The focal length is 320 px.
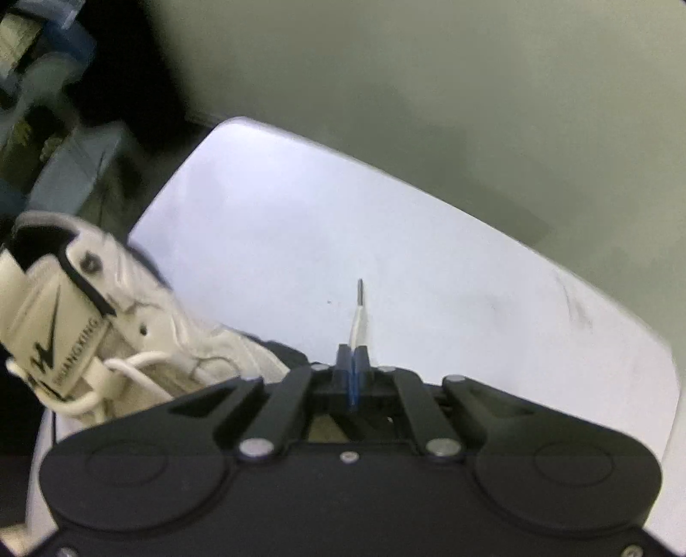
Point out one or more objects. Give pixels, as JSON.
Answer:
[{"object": "thin white shoelace", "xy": [136, 376]}]

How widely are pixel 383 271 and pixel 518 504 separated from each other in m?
0.182

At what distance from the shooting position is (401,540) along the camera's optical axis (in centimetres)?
3.7

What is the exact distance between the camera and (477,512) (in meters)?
0.040

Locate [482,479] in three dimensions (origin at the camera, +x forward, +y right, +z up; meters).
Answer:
(0.047, 0.024, -0.034)

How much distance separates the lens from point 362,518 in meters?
0.041

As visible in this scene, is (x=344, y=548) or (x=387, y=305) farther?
(x=387, y=305)

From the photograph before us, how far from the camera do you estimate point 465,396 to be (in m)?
0.078

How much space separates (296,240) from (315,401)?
150 millimetres

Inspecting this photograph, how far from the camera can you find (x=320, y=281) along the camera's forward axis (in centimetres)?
21.2

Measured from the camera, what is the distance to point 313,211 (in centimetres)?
23.0

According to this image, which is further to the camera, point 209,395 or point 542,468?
point 209,395

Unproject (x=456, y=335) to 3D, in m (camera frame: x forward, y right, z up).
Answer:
(0.199, 0.069, -0.028)

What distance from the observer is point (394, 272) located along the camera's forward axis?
21.4 centimetres

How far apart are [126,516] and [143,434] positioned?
25 mm

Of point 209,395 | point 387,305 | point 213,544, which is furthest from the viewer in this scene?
point 387,305

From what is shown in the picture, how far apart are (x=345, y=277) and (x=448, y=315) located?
0.073 m

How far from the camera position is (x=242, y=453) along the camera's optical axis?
56 mm
